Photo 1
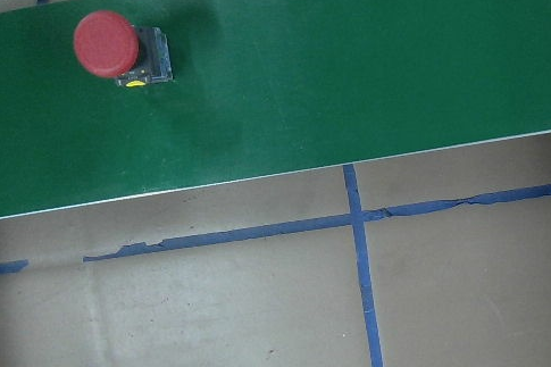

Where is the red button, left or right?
Left

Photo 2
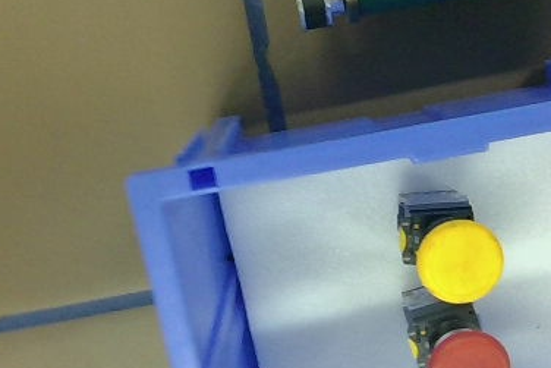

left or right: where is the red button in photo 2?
Right

